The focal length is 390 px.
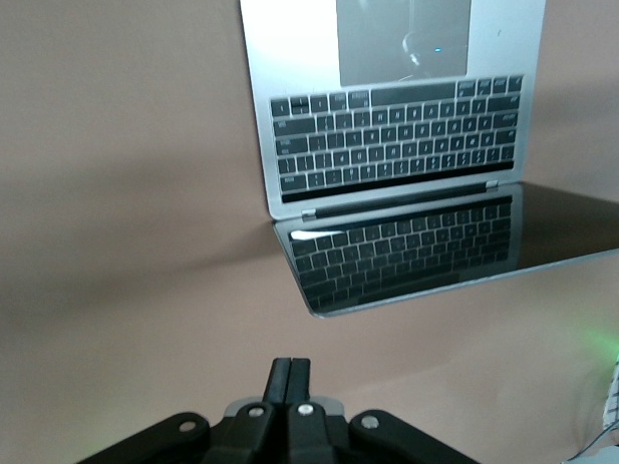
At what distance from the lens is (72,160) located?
1.157ft

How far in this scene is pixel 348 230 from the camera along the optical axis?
357 mm

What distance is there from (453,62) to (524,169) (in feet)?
0.532

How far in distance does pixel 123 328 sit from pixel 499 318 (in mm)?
482

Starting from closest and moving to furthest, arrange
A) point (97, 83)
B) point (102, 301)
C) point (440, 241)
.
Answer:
1. point (440, 241)
2. point (97, 83)
3. point (102, 301)

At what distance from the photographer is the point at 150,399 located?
465 millimetres

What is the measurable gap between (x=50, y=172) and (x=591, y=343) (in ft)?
2.501

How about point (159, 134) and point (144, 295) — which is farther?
point (144, 295)

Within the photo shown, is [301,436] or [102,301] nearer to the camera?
[301,436]

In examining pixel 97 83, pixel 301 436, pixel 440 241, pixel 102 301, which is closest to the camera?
pixel 301 436

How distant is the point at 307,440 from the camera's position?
3.85 inches

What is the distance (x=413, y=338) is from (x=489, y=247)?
265 mm

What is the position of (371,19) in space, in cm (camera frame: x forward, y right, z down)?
(35.8, 5.8, -19.7)

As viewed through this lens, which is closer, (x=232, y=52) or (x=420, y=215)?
(x=232, y=52)

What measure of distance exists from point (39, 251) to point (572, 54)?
58.9 centimetres

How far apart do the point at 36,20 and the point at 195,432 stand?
0.354m

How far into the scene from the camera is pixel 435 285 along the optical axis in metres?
0.240

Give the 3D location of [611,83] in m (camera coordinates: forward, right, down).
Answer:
(0.441, 0.350, -0.172)

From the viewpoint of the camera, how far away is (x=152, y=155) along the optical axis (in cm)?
36.5

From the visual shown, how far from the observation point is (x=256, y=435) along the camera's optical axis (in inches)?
4.12

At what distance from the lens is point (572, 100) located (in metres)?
0.439

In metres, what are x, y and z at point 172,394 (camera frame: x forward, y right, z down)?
(0.468, -0.166, 0.196)

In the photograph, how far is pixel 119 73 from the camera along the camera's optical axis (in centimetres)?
33.6
